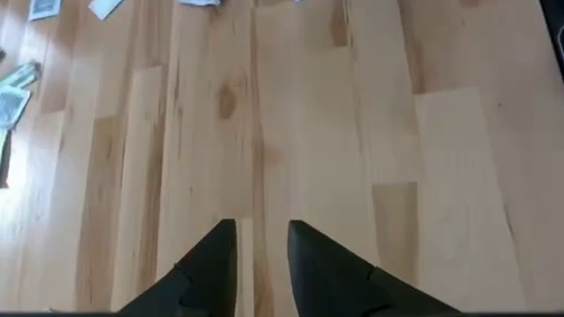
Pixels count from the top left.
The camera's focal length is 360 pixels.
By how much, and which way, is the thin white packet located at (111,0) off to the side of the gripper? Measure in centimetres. Left 15.8 centimetres.
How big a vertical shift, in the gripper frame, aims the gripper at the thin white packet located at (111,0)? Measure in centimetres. Up 10.7 centimetres.
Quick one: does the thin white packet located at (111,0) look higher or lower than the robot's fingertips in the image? Higher.
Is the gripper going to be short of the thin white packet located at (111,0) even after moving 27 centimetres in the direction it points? Yes.
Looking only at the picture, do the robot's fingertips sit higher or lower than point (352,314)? Higher.
